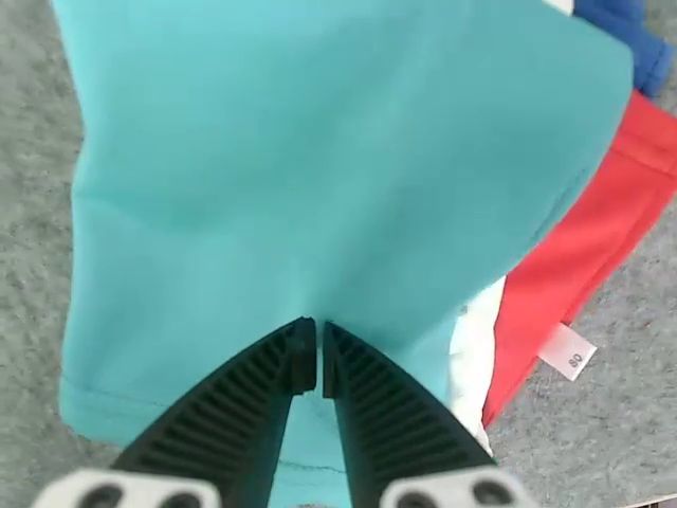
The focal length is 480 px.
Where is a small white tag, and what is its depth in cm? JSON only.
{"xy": [572, 352], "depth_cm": 18.4}
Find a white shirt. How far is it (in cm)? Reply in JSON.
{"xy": [470, 349], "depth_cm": 16.9}
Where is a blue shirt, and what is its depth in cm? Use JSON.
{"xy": [624, 32], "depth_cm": 17.1}
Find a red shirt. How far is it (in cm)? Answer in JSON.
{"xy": [578, 245], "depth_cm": 17.5}
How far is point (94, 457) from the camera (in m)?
0.23
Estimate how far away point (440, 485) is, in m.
0.07
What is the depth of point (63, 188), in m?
0.18
